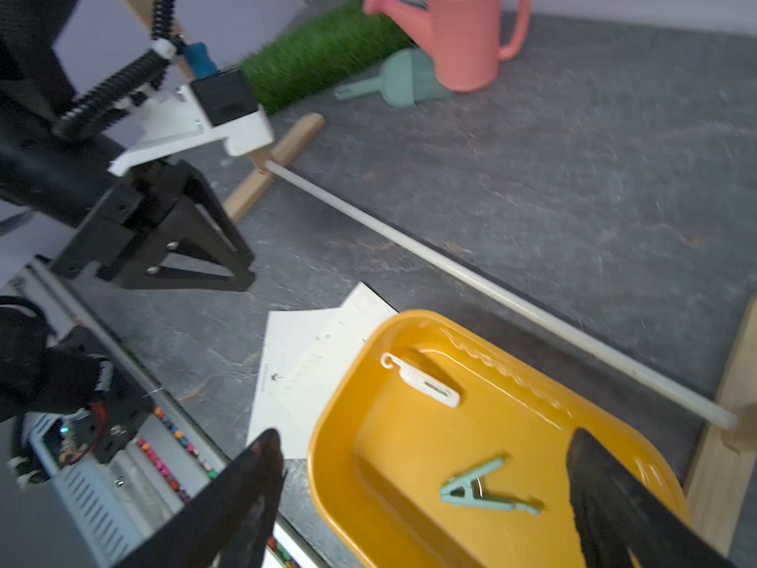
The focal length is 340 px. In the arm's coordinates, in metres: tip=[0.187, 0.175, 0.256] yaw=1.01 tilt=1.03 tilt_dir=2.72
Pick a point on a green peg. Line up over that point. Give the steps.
Green peg: at (467, 498)
Spot straight below the gripper: (482, 472)
Error right in the image: about -0.014 m
Error up in the image: about -0.017 m
Image right, in the arm's axes = (cos(yaw), sin(yaw)) = (cos(1.01), sin(1.01)) = (0.532, 0.847)
Image up, in the arm's axes = (-sin(yaw), cos(yaw)) = (-0.847, 0.532)
Move = error right * image right + error up * image up = -0.014 * (0.532, 0.847) + (-0.017) * (-0.847, 0.532) = (0.007, -0.021) m
Goal = tip + move = (0.187, 0.175) + (0.007, -0.021) = (0.194, 0.154) m
Length of the move = sqrt(0.007^2 + (-0.021)^2) = 0.022 m
Already lined up (within 0.02 m)? 0.022 >= 0.02, so no
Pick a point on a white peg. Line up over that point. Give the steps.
White peg: at (421, 381)
Spot straight below the gripper: (482, 472)
Error right in the image: about -0.048 m
Error up in the image: about 0.065 m
Image right, in the arm's axes = (cos(yaw), sin(yaw)) = (cos(1.01), sin(1.01)) = (0.532, 0.847)
Image up, in the arm's axes = (-sin(yaw), cos(yaw)) = (-0.847, 0.532)
Move = error right * image right + error up * image up = -0.048 * (0.532, 0.847) + 0.065 * (-0.847, 0.532) = (-0.081, -0.006) m
Goal = tip + move = (0.187, 0.175) + (-0.081, -0.006) = (0.106, 0.169) m
Length of the move = sqrt((-0.081)^2 + (-0.006)^2) = 0.081 m
Already lined up (within 0.02 m)? 0.081 >= 0.02, so no
